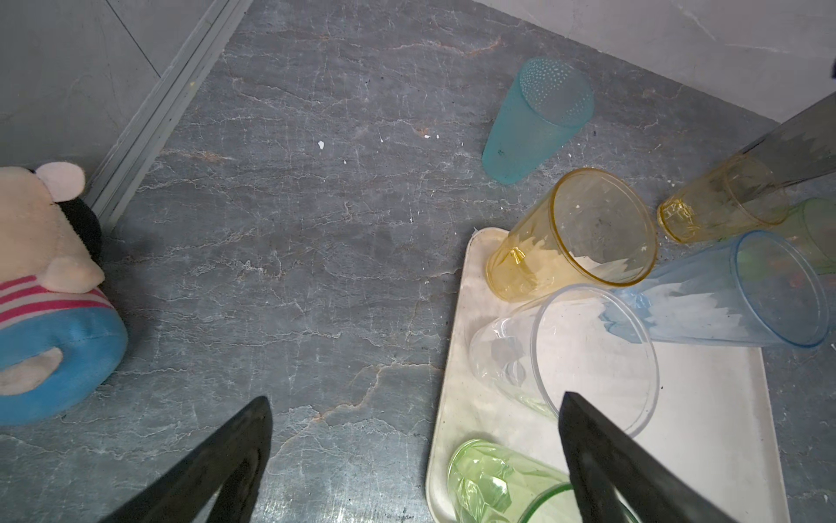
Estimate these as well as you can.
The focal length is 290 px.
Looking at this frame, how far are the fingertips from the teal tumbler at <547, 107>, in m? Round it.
around 0.27m
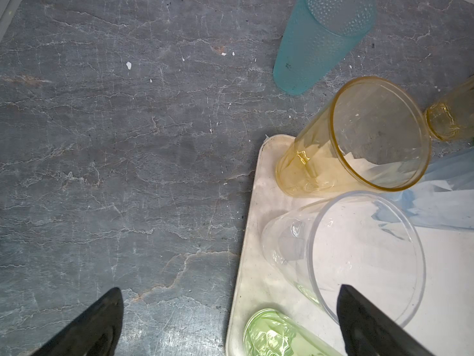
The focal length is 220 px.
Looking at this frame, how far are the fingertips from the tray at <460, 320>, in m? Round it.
around 0.39m
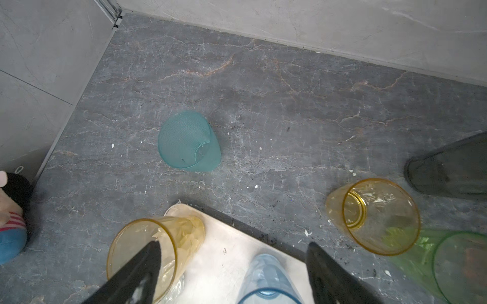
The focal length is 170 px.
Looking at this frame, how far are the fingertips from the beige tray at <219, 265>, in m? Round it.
around 0.25m
